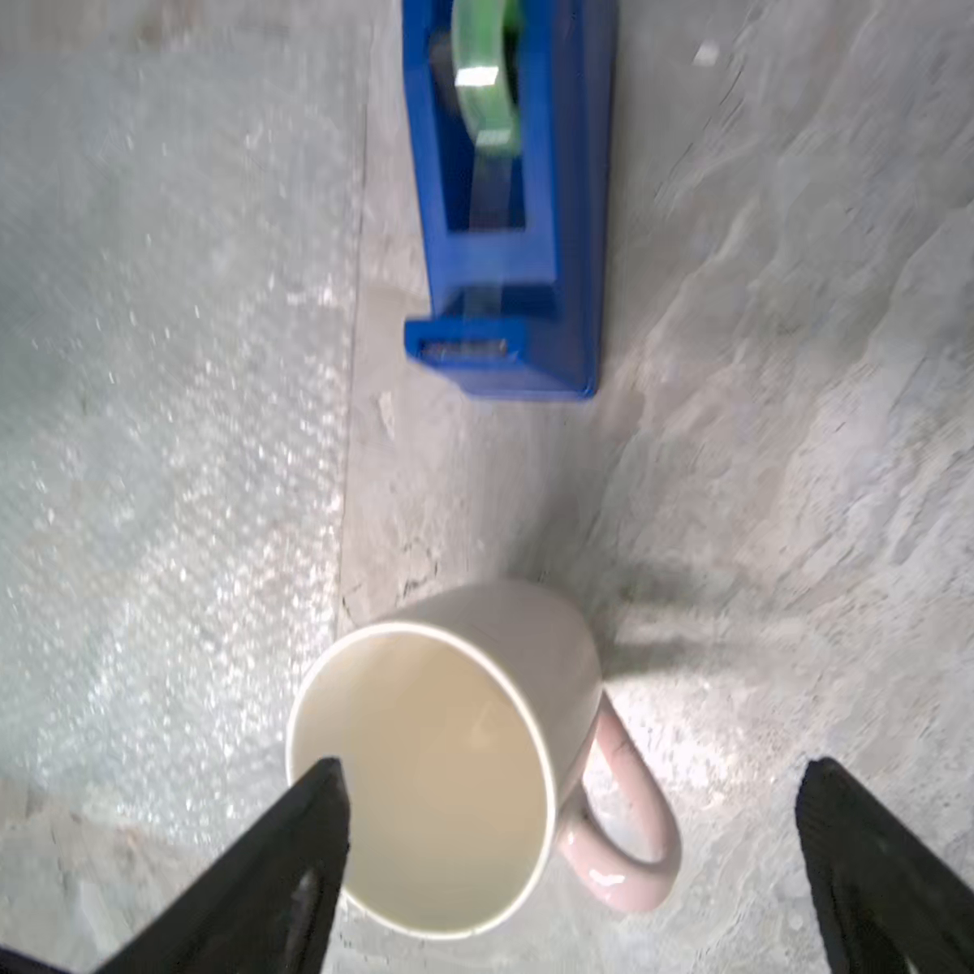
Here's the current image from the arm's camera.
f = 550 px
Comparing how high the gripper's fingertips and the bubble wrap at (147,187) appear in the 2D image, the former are lower.
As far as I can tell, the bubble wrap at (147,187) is 29.8 centimetres from the camera.
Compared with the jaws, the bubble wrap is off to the left.
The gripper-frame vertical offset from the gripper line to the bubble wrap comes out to 8.9 centimetres up.
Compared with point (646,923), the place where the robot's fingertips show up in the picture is higher.
